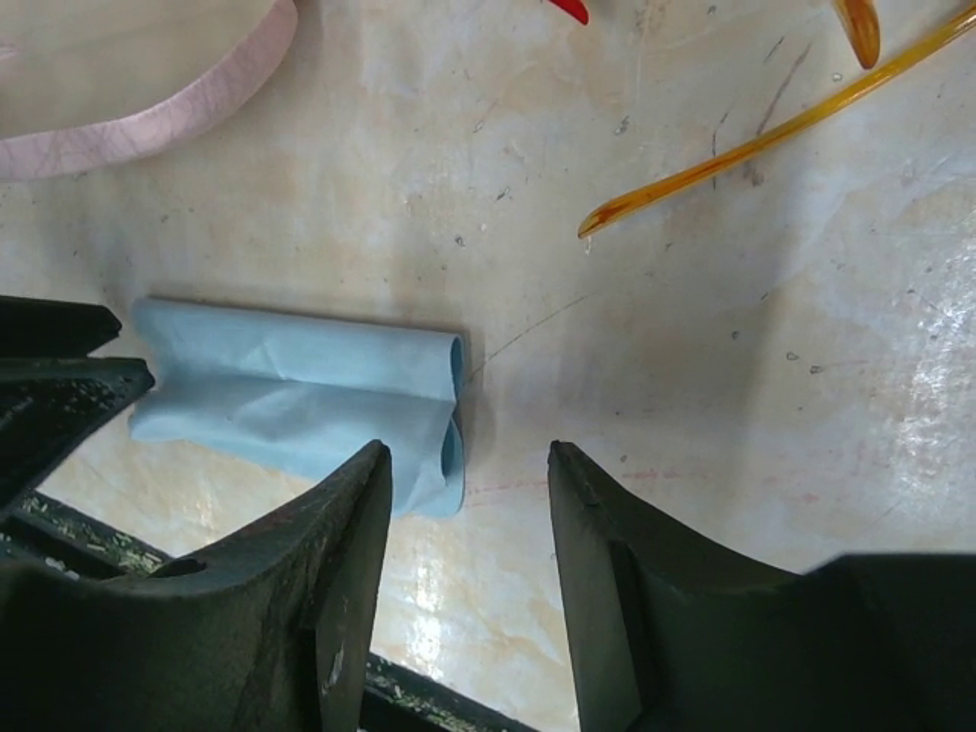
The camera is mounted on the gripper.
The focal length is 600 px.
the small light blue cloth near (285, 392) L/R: left
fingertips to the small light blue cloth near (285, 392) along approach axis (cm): 3.9
